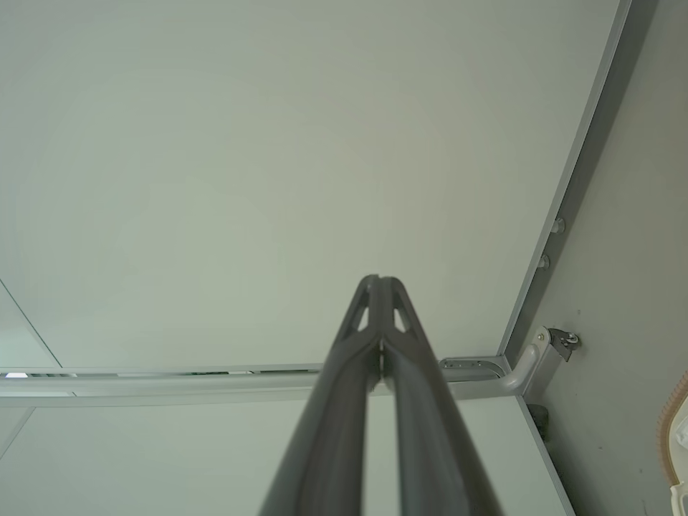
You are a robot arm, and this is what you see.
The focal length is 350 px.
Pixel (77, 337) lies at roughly 32.2 inches from the camera.
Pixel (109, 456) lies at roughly 26.8 inches from the camera.
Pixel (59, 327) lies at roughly 31.4 inches from the camera.
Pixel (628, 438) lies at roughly 20.9 inches from the camera.
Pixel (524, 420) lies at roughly 28.2 inches from the camera.
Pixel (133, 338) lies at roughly 32.5 inches from the camera.
